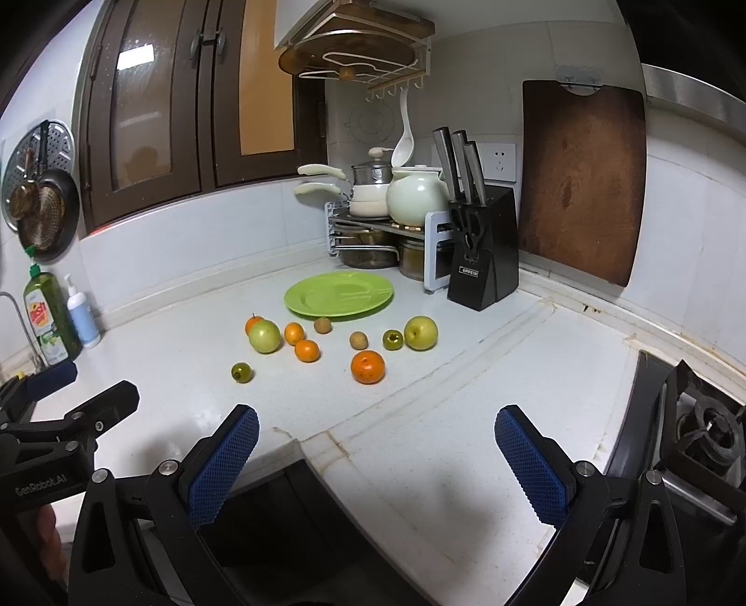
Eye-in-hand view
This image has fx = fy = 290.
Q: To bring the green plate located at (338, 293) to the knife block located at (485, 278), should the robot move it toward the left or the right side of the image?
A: right
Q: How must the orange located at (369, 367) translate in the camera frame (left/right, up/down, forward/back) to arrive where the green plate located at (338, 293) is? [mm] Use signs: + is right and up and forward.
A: -73, +114, +262
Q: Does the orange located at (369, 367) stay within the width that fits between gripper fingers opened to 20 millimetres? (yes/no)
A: no
